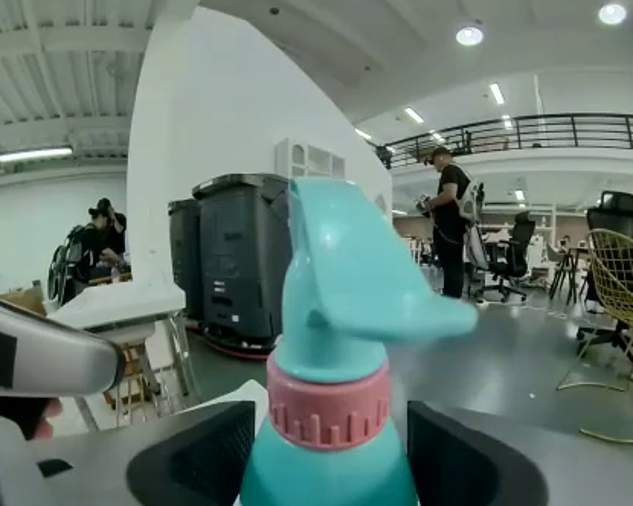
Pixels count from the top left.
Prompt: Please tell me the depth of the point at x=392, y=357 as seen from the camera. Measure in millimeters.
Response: 1237 mm.

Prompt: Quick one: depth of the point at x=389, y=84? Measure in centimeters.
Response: 538.6 cm.

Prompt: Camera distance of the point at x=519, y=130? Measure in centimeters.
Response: 383.8 cm.

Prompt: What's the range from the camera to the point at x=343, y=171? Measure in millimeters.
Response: 3285 mm.

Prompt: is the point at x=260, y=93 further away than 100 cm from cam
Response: Yes.

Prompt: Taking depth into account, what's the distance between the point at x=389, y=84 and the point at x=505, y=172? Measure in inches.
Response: 145.4 in.

